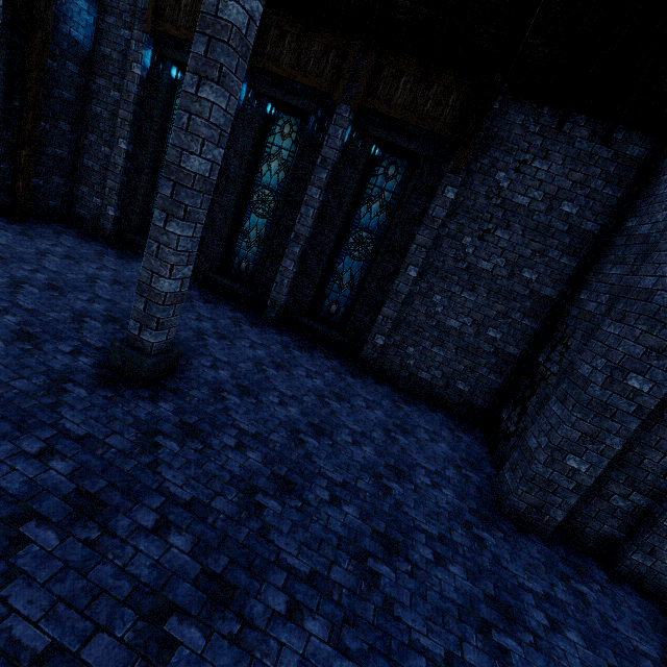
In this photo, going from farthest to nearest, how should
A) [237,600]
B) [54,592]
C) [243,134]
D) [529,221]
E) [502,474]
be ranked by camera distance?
1. [243,134]
2. [529,221]
3. [502,474]
4. [237,600]
5. [54,592]

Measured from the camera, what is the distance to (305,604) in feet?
10.4

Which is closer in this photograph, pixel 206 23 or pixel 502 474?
pixel 206 23

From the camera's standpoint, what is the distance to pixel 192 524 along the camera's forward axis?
11.3 feet

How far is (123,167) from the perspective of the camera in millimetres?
9773

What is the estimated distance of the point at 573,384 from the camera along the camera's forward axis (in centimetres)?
536

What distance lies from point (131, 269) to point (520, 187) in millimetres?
10010

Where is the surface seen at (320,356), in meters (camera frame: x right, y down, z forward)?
(-0.35, 0.62, 8.84)

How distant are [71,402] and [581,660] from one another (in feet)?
22.2

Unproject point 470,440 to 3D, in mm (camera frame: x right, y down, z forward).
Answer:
(3210, 2502, 7812)

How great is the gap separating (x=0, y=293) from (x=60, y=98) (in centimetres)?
681

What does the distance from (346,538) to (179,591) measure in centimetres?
189

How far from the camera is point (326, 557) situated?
12.1ft

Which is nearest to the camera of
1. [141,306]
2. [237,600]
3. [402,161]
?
[237,600]

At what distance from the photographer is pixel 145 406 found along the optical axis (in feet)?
15.4

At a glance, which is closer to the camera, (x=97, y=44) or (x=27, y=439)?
(x=27, y=439)

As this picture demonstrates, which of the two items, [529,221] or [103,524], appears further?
[529,221]

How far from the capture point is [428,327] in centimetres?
852

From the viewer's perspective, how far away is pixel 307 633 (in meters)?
2.97

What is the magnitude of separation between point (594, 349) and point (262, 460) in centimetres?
536

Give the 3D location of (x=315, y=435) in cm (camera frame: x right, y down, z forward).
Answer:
(-31, 172, 564)

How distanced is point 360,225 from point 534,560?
7.69 meters

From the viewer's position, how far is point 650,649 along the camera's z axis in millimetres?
4293
